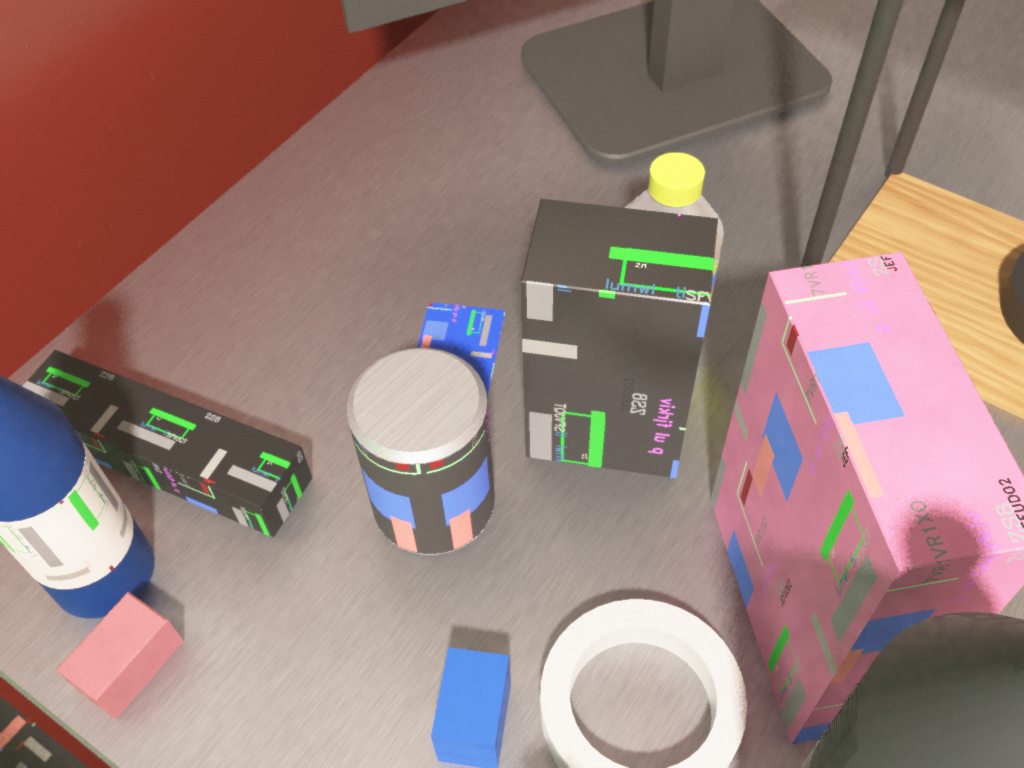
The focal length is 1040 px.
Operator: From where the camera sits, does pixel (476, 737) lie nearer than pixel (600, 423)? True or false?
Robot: true
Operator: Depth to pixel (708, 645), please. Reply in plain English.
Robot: Maybe 0.551 metres.
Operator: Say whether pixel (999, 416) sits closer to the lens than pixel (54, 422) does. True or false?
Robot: false
